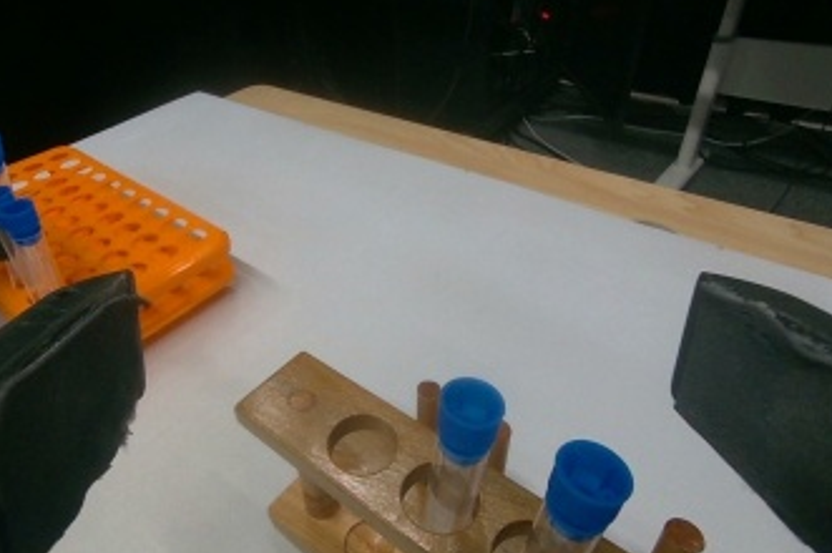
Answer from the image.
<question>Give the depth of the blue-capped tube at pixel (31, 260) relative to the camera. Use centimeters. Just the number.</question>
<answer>27.3</answer>
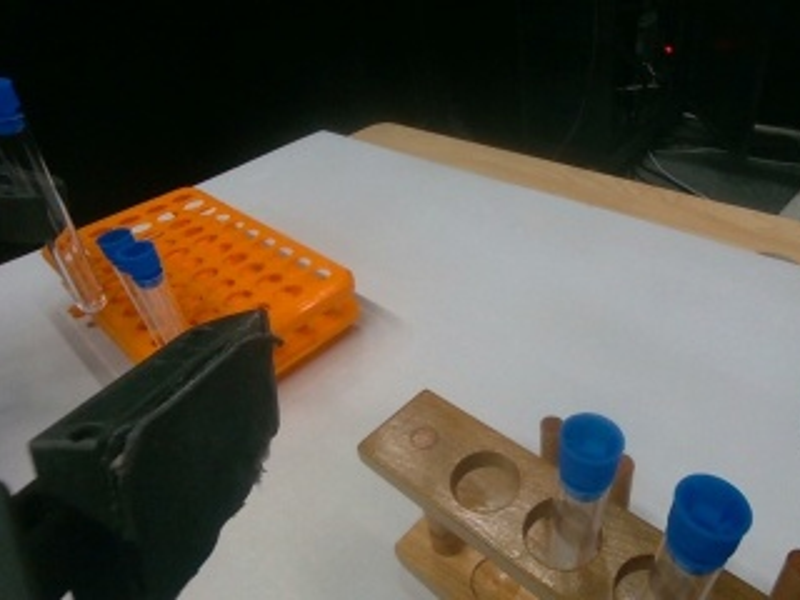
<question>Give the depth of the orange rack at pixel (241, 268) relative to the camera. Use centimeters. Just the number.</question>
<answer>36.4</answer>
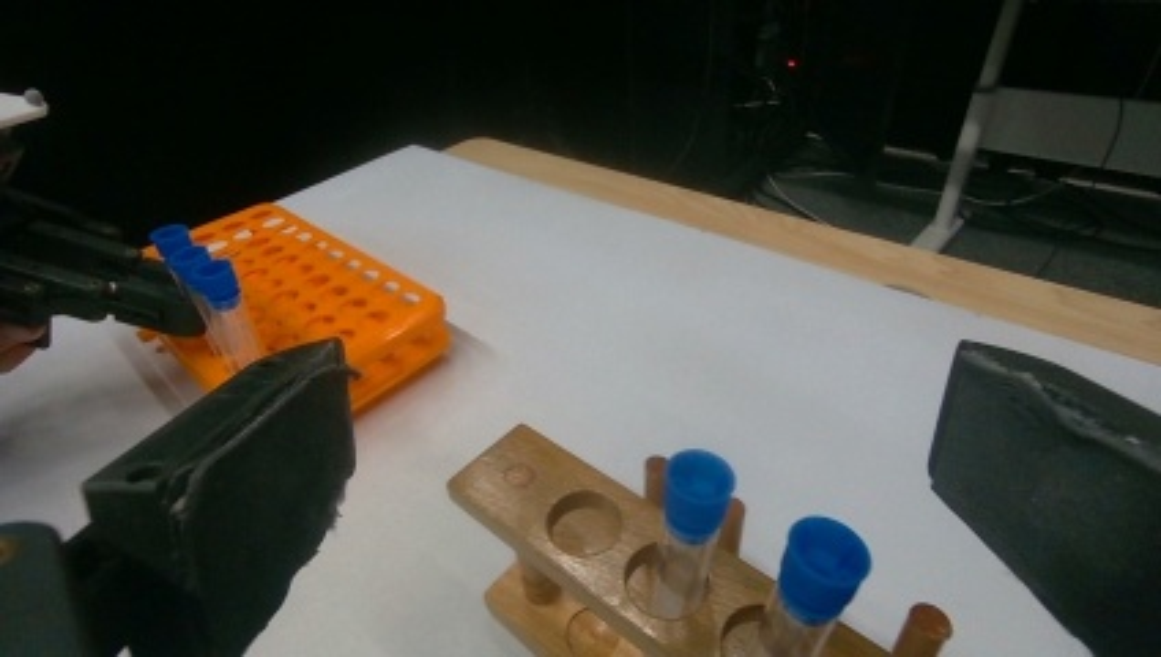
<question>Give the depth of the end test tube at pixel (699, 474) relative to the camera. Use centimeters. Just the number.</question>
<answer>14.2</answer>
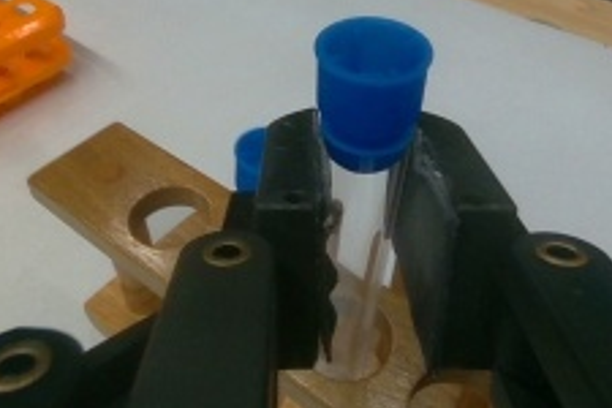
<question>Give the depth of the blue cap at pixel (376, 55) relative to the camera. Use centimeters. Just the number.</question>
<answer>7.2</answer>
